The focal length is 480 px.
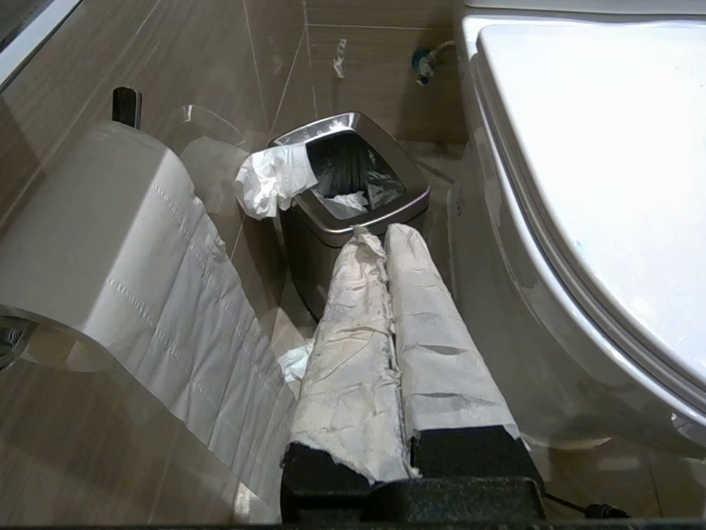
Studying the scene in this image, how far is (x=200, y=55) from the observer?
1.537ft

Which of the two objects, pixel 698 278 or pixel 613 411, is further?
pixel 613 411

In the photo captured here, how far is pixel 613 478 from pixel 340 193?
0.612 metres

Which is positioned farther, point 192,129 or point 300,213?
point 300,213

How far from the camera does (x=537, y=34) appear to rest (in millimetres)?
579

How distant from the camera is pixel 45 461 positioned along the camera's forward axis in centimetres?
29.5

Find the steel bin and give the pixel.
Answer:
(346, 198)

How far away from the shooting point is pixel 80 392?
32.5 centimetres

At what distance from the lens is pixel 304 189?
641 millimetres

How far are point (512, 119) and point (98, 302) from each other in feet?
1.415

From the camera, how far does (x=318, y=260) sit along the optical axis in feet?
2.217

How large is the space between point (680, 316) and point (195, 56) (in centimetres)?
47.2

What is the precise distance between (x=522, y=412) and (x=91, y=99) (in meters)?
0.663

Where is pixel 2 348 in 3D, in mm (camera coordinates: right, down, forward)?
(-134, 32, 177)

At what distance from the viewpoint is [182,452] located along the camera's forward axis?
50.7 cm

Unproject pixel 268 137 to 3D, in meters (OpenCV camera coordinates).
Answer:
(-0.133, -0.202, 0.752)

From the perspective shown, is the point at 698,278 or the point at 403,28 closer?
the point at 698,278

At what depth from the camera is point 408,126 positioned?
3.760 ft
